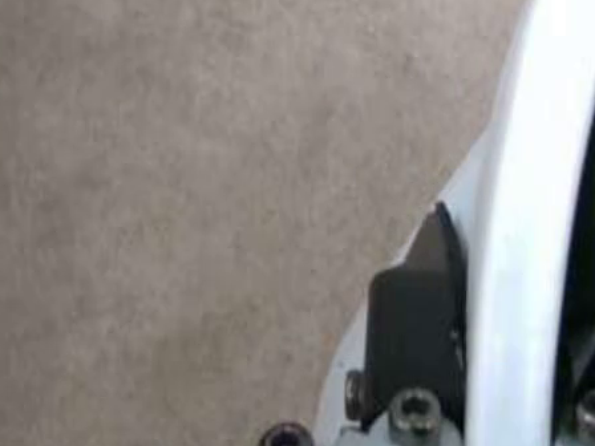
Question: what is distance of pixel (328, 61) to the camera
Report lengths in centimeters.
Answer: 68.7

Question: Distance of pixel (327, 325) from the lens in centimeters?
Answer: 55.1

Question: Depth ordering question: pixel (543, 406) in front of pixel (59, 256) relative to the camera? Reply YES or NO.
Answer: YES.

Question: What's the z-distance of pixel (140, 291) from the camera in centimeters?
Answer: 52.4

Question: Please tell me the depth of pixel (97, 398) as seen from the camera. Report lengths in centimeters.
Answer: 48.2

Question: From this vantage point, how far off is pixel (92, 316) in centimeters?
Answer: 50.7

